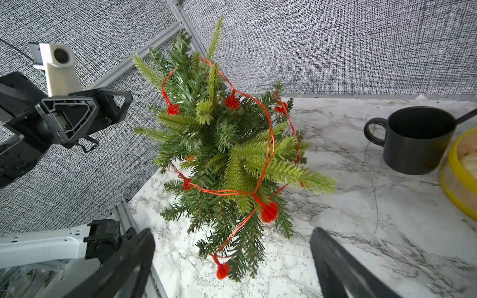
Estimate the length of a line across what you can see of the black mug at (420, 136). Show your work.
Physical size ≈ 12.2 cm
Edges: (420, 106), (420, 174)
Apparent size = 174 − 106 = 68 px
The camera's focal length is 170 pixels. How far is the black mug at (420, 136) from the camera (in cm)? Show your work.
Distance = focal length × physical size / apparent size = 170 × 12.2 / 68 = 30.5 cm
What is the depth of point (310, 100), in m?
0.621
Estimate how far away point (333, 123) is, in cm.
50.6
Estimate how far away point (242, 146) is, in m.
0.208
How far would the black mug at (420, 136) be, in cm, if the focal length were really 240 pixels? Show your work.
Distance = focal length × physical size / apparent size = 240 × 12.2 / 68 = 43.1 cm
